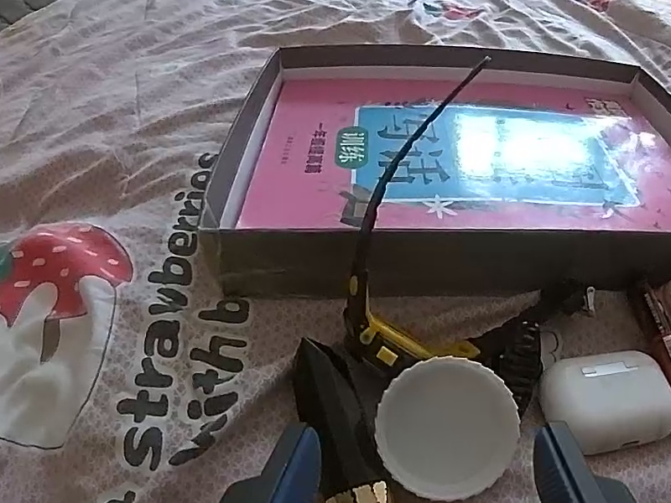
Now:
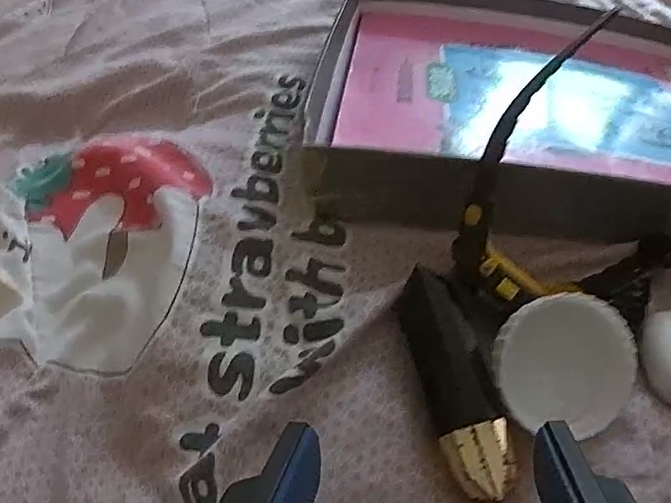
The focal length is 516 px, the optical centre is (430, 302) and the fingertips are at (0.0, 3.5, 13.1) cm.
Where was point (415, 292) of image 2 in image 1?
[302, 365]
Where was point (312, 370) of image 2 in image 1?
[208, 443]
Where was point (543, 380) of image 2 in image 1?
[423, 442]
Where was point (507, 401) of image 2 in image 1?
[387, 465]
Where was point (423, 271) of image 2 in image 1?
[309, 344]
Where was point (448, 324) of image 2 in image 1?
[329, 394]
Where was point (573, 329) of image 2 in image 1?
[452, 391]
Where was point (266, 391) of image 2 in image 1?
[167, 463]
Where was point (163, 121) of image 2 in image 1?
[96, 206]
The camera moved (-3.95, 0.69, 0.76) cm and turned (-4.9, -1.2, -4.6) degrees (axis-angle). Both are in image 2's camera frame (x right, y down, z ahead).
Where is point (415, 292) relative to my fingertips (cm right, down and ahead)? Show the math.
In image 1: (302, 365)
Lens distortion: small
Without the rotation = (302, 365) rotated by (4.9, 1.2, 4.6) degrees = (311, 311)
Parallax in x = 311 - 415 = -104 px
Pixels from centre = 311 - 430 = -119 px
Depth = (focal length * move right - pixels from centre * move ahead) / parallax = (516 * (-3.95) - (-119) * 0.76) / (-104) = (-2038.2 - (-90.44)) / (-104) = -1947.76 / (-104) = 18.7 cm
Right of the camera = (x - centre x) * depth / focal length = (415 - 430) * 18.7 / 516 = -0.5 cm
Down from the camera = (y - centre y) * depth / focal length = (292 - 302) * 18.7 / 516 = -0.4 cm
From the fingertips = (right, down, depth) - fingertips = (-0.5, -0.4, 18.7) - (0.0, 3.5, 13.1) = (-0.5, -3.9, 5.6) cm
Between the fingers? no
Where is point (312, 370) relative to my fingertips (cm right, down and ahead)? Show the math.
In image 1: (208, 443)
Lens distortion: too large to triangulate
Estimated depth: about 16.4 cm
Right of the camera: about -3.9 cm
Down from the camera: about 2.2 cm
From the fingertips = (right, down, depth) - fingertips = (-3.9, 2.2, 16.4) - (0.0, 3.5, 13.1) = (-3.9, -1.3, 3.3) cm
Between the fingers? no
